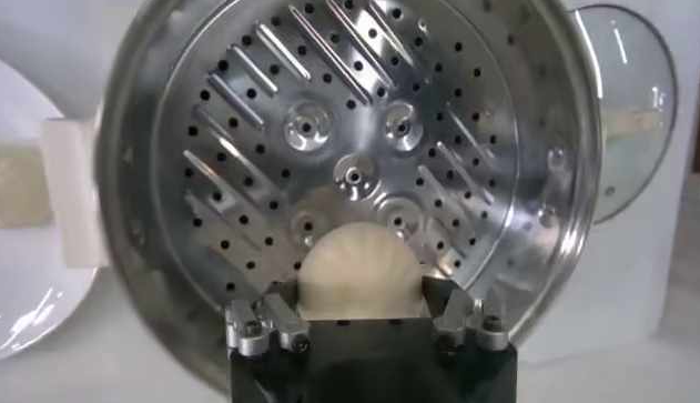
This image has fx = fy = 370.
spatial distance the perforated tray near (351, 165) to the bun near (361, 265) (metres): 0.078
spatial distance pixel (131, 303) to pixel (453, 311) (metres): 0.160
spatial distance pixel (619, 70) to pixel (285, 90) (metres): 0.459
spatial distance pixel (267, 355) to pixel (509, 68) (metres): 0.256
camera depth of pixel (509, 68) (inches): 10.7
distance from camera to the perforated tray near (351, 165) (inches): 10.6
